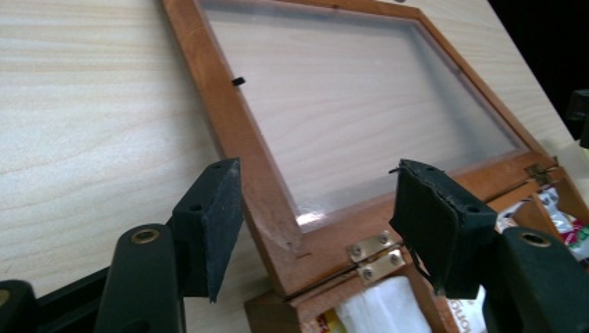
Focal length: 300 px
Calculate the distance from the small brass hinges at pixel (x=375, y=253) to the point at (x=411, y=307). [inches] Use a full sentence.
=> Taking depth into account, the small brass hinges at pixel (x=375, y=253) and the point at (x=411, y=307) are 1.2 in apart.
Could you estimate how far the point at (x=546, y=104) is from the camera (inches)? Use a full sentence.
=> The point at (x=546, y=104) has a depth from the camera of 16.6 in.
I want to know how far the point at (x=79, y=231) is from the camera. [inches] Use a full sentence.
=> The distance between the lens and the point at (x=79, y=231) is 4.8 in.
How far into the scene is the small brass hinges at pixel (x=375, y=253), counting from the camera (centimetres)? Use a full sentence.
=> The range from the camera to the small brass hinges at pixel (x=375, y=253) is 12.3 cm.
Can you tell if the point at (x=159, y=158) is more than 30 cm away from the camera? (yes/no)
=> No
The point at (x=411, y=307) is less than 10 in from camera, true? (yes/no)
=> Yes
